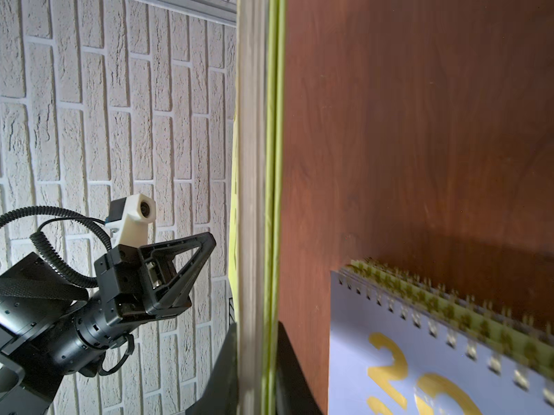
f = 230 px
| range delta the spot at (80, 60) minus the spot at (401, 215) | 10.4 in |
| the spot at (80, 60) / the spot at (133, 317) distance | 21.4 in |
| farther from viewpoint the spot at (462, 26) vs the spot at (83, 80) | The spot at (83, 80) |
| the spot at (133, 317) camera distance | 9.1 in |
